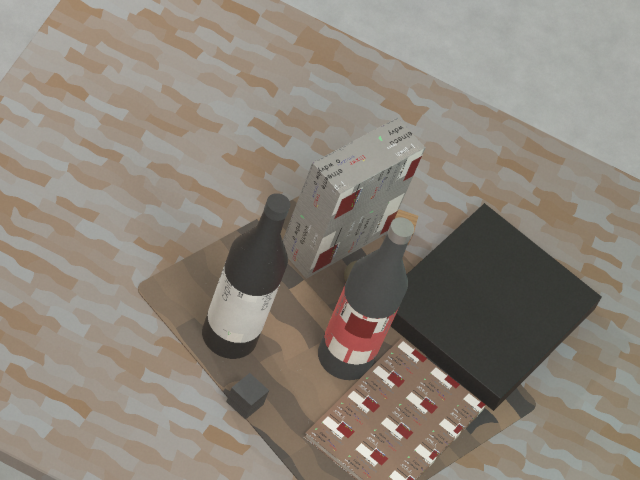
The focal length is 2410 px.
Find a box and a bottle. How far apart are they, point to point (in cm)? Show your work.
Box: at (351, 197), depth ≈ 319.8 cm
Bottle: at (248, 284), depth ≈ 307.5 cm
Difference across the image ≈ 17.4 cm
Depth difference = 319.8 − 307.5 = 12.3 cm
Total distance = √(difference across the image² + depth difference²) = √(17.4² + 12.3²) = 21.3 cm
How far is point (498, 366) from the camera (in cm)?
326.5
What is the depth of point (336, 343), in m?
3.185
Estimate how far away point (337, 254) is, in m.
3.326
